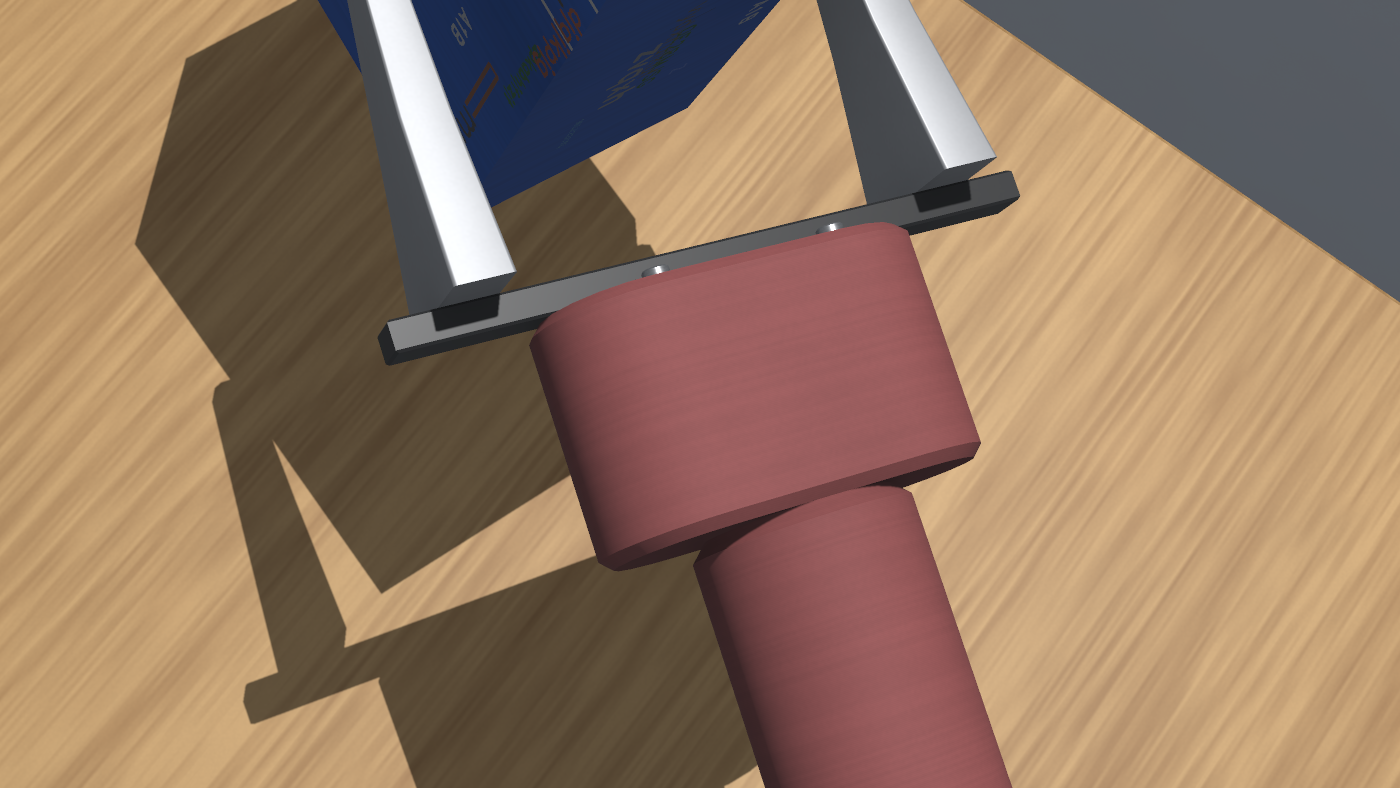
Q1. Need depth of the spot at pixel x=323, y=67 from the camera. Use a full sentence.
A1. Measured from the camera, the spot at pixel x=323, y=67 is 0.529 meters away.

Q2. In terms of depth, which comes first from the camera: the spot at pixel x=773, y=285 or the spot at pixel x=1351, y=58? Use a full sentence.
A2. Between the spot at pixel x=773, y=285 and the spot at pixel x=1351, y=58, the one that comes first in depth is the spot at pixel x=773, y=285.

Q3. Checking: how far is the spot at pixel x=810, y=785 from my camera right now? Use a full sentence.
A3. The z-distance from the camera to the spot at pixel x=810, y=785 is 0.361 meters.

